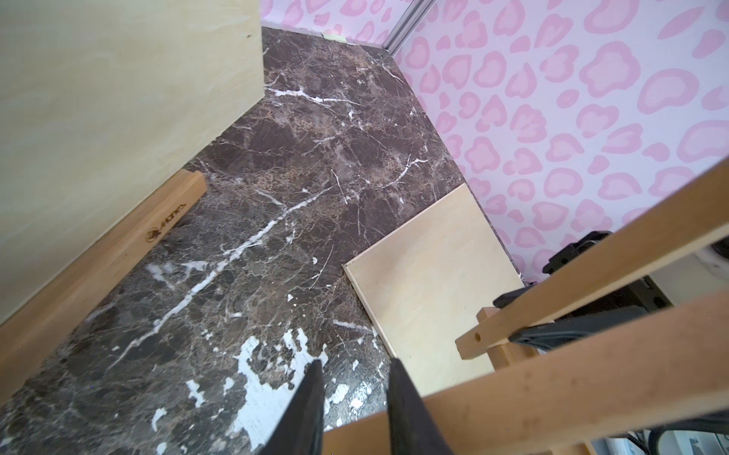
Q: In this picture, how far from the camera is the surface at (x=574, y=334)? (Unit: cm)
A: 16.7
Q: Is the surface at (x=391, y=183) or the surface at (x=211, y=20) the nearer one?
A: surface at (x=211, y=20)
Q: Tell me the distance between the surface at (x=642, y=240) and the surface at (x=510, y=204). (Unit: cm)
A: 63.0
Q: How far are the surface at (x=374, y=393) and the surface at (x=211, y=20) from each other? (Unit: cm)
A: 35.7
